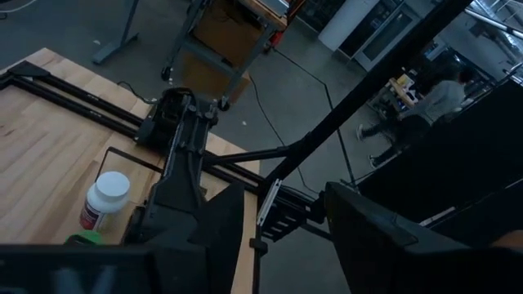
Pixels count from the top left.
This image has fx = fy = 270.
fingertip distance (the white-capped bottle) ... 44 cm
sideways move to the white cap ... left: 27 cm
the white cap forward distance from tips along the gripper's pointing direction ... 30 cm
